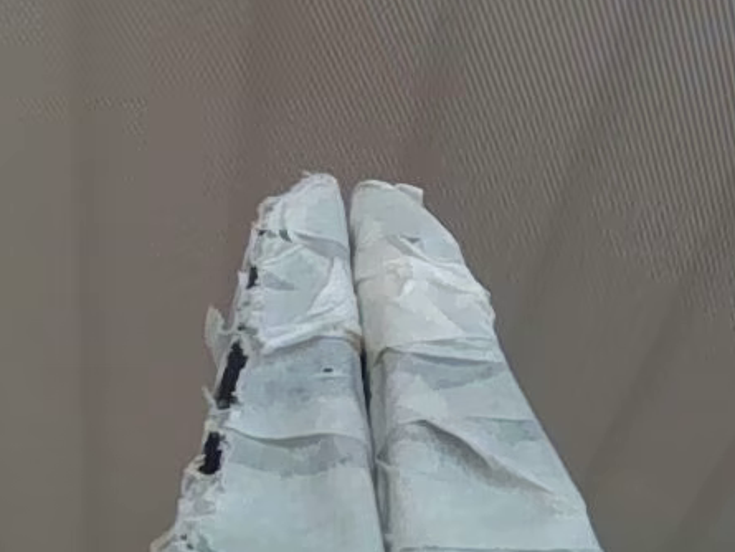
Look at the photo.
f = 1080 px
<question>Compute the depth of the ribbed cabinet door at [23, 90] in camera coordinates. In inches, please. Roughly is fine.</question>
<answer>11 in</answer>
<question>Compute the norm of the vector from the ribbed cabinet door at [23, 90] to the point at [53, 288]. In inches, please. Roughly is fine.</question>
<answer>3 in</answer>
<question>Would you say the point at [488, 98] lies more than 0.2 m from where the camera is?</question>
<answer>yep</answer>
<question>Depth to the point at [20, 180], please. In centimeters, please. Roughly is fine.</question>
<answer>30 cm</answer>
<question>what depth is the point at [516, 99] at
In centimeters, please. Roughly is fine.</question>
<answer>29 cm</answer>
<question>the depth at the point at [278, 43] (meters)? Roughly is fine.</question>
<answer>0.27 m</answer>
